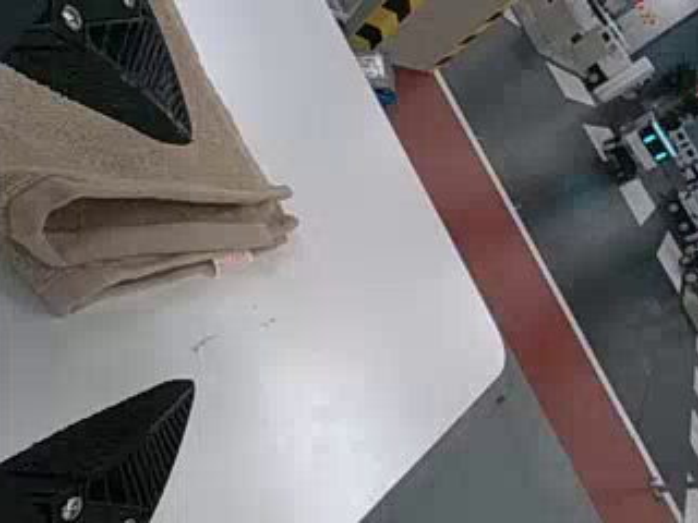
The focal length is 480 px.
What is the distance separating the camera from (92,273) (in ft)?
0.790

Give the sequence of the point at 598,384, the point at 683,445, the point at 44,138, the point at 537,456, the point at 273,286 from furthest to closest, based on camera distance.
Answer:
the point at 683,445 → the point at 598,384 → the point at 537,456 → the point at 273,286 → the point at 44,138

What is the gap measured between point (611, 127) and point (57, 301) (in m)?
8.792

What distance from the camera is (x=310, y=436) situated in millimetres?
300

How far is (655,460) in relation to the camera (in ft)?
9.235

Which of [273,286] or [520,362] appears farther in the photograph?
[520,362]

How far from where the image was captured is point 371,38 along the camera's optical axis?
2285 mm

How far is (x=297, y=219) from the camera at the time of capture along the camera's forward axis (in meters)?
0.377

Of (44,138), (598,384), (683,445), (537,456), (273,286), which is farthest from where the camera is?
(683,445)

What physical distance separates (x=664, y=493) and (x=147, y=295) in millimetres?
3352

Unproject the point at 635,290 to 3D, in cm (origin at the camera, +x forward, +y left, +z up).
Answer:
(417.0, -263.7, -27.1)

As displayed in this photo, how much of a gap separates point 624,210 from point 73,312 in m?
6.212

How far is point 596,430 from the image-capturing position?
245.9cm

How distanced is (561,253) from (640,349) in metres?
1.079

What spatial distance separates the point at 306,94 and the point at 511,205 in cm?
277.8

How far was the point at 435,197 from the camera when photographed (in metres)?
2.362

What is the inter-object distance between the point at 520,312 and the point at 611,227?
2836 millimetres

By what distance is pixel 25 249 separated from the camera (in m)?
0.228

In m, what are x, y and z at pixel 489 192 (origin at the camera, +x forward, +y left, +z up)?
(2.863, -0.867, 0.424)

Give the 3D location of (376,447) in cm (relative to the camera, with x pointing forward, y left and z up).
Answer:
(32.9, -1.9, -13.0)

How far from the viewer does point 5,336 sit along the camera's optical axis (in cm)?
22.3

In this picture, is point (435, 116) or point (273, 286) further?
point (435, 116)
